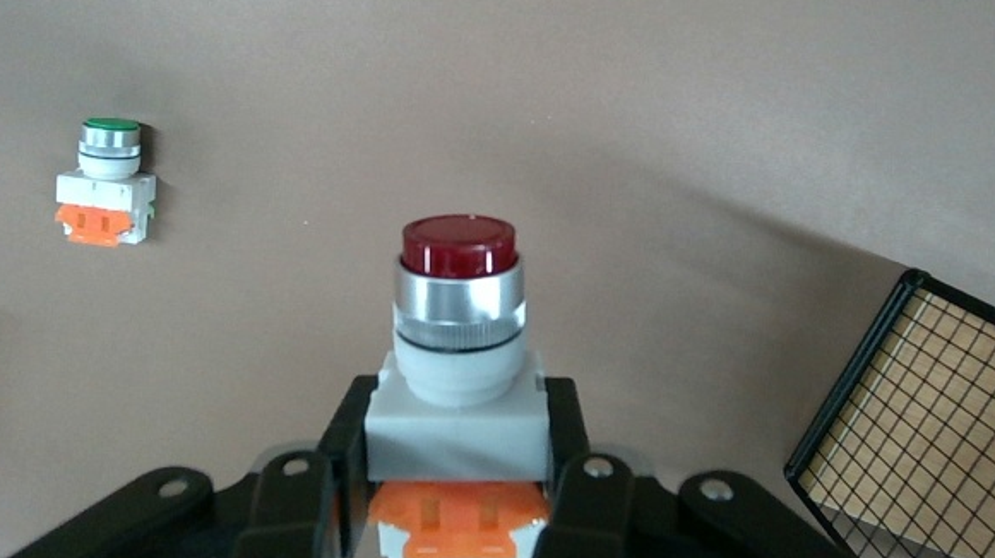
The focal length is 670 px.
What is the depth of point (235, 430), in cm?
39.6
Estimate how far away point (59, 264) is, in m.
0.367
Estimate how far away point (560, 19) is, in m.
0.359
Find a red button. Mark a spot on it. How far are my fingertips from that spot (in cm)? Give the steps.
Where the fingertips would meet: pixel (462, 437), depth ≈ 16.4 cm
Red button: pixel (451, 247), depth ≈ 13.0 cm
Ahead = object depth − fingertip depth = 13.0 − 16.4 = -3.4 cm
Right of the fingertips ≈ 0.0 cm
Down from the fingertips ≈ -5.0 cm
Distance = √(ahead² + right² + down²) = √((-3.4)² + 0.0² + (-5.0)²) = 6.0 cm
